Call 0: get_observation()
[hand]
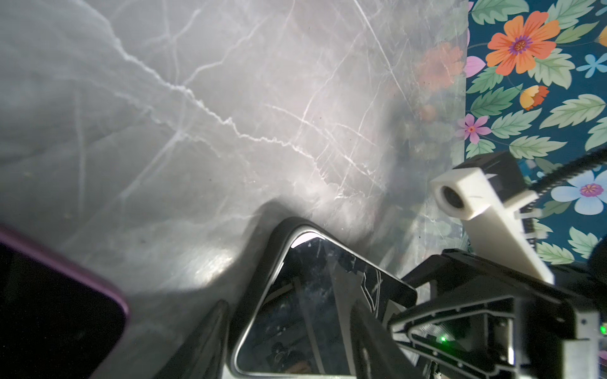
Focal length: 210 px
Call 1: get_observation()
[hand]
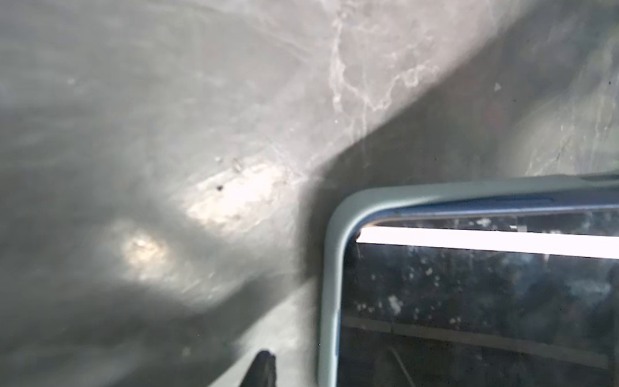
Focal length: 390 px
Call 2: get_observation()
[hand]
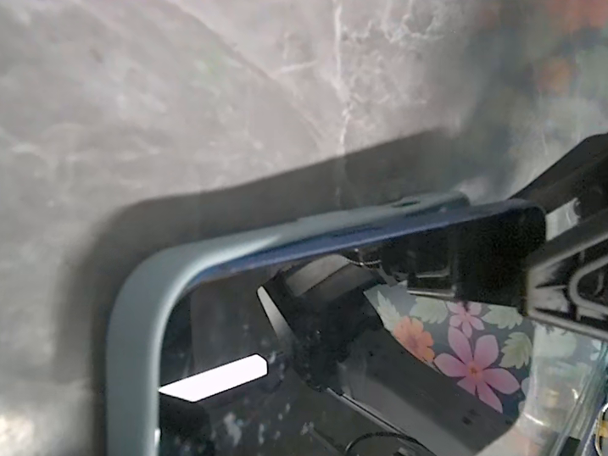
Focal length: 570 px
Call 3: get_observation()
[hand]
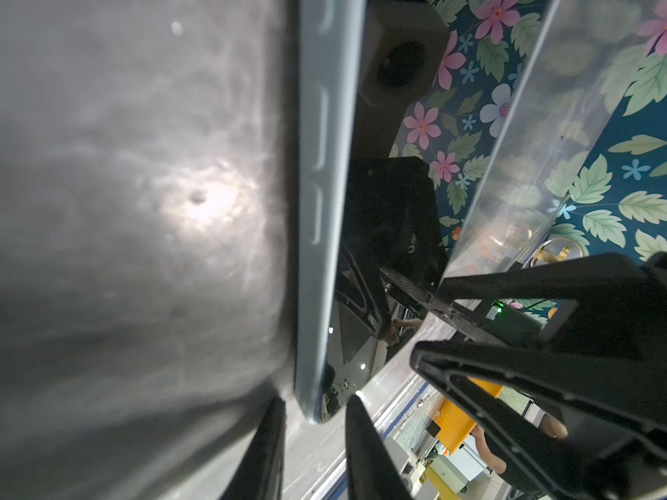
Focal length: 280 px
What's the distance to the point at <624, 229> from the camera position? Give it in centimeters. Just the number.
49.8
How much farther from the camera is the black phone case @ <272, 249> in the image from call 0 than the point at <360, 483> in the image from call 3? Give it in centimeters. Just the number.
4.4
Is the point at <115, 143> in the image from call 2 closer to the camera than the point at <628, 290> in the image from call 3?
yes
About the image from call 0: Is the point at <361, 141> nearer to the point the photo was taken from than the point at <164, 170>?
no
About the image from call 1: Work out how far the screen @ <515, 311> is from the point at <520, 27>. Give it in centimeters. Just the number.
11.3
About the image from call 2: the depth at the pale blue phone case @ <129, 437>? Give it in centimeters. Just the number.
8.8
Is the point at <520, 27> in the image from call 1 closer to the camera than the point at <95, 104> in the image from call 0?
no
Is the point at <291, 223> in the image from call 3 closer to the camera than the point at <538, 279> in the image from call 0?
yes
